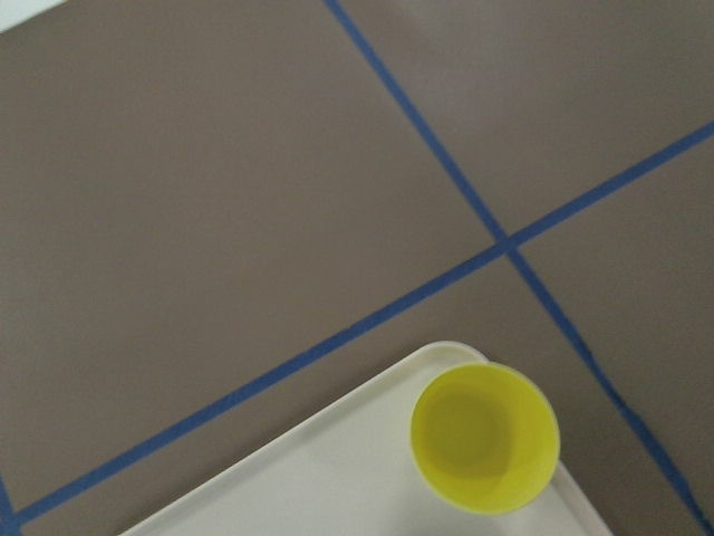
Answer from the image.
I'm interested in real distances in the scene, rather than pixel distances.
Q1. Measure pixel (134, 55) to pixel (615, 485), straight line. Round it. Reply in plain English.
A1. Looks like 49 centimeters.

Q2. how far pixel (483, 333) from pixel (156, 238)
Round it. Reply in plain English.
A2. I get 25 centimeters.

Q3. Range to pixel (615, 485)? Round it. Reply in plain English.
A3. Maybe 33 centimeters.

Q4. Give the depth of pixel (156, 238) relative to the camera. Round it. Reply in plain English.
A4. Close to 40 centimeters.

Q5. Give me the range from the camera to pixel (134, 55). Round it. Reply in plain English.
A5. Depth: 44 centimeters.

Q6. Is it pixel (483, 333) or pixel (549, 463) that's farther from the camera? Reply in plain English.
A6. It's pixel (483, 333).

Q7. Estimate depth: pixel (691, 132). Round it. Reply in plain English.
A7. The depth is 39 centimeters.

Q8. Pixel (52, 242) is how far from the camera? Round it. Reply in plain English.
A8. Around 40 centimeters.

